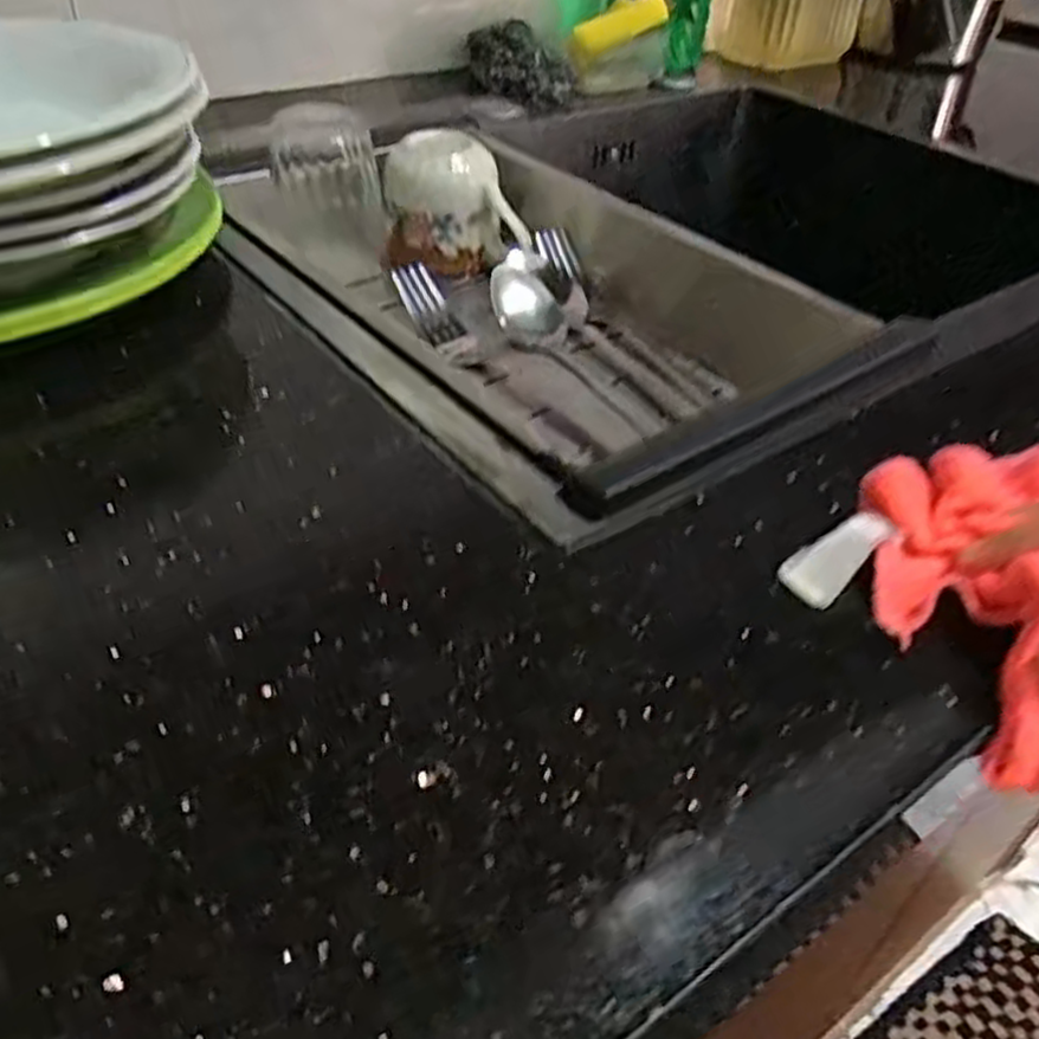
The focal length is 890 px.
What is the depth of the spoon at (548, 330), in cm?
45.7
